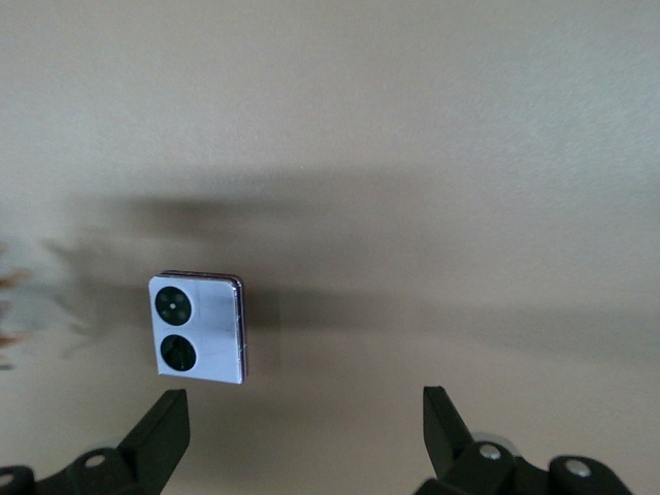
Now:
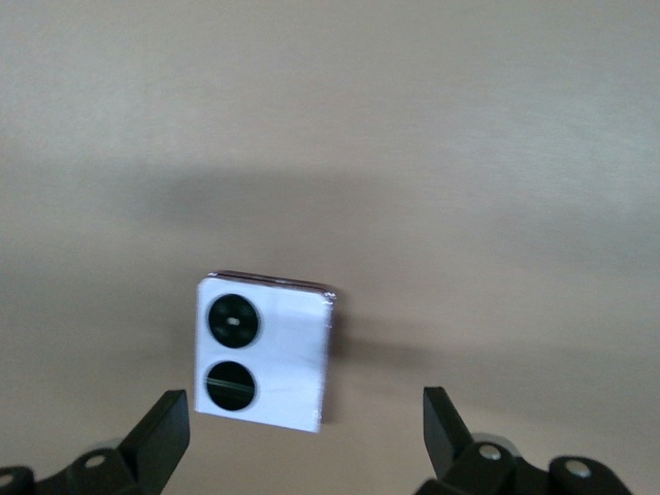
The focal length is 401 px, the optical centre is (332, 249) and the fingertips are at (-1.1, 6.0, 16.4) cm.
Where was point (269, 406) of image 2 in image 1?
[205, 366]
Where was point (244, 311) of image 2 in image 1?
[179, 298]
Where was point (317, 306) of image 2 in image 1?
[228, 291]
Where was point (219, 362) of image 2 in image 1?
[167, 336]
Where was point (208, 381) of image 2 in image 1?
[163, 350]
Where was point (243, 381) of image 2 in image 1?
[186, 348]
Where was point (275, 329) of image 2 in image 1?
[201, 310]
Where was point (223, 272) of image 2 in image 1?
[165, 272]
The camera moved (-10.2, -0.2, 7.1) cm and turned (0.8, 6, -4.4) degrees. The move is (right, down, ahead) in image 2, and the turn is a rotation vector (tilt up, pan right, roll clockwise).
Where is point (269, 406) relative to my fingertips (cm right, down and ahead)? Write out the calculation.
In image 1: (205, 366)
Lens distortion: small
Without the rotation = (205, 366) rotated by (-0.8, -6, 4.4) degrees = (147, 365)
Shift in x = 147 - 269 = -122 px
Pixels from centre = 147 - 332 = -185 px
Depth = (focal length × move right - pixels from centre × move ahead) / shift = (401 × (-10.2) - (-185) × 7.1) / (-122) = (-4090.2 - (-1313.5)) / (-122) = -2776.7 / (-122) = 22.8 cm
Right of the camera = (x - centre x) × depth / focal length = (269 - 332) × 22.8 / 401 = -3.6 cm
Down from the camera = (y - centre y) × depth / focal length = (406 - 249) × 22.8 / 401 = 8.9 cm
From the fingertips = (right, down, depth) - fingertips = (-3.6, 8.9, 22.8) - (-1.1, 6.0, 16.4) = (-2.5, 2.9, 6.4) cm
If I closed now, would that point be between the fingertips? no
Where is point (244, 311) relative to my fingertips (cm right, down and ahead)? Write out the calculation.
In image 1: (179, 298)
Lens distortion: small
Without the rotation = (179, 298) rotated by (-0.8, -6, 4.4) degrees = (125, 292)
Shift in x = 125 - 244 = -119 px
Pixels from centre = 125 - 332 = -207 px
Depth = (focal length × move right - pixels from centre × move ahead) / shift = (401 × (-10.2) - (-207) × 7.1) / (-119) = (-4090.2 - (-1469.7)) / (-119) = -2620.5 / (-119) = 22.0 cm
Right of the camera = (x - centre x) × depth / focal length = (244 - 332) × 22.0 / 401 = -4.8 cm
Down from the camera = (y - centre y) × depth / focal length = (311 - 249) × 22.0 / 401 = 3.4 cm
From the fingertips = (right, down, depth) - fingertips = (-4.8, 3.4, 22.0) - (-1.1, 6.0, 16.4) = (-3.7, -2.6, 5.6) cm
If I closed now, would that point be between the fingertips? no
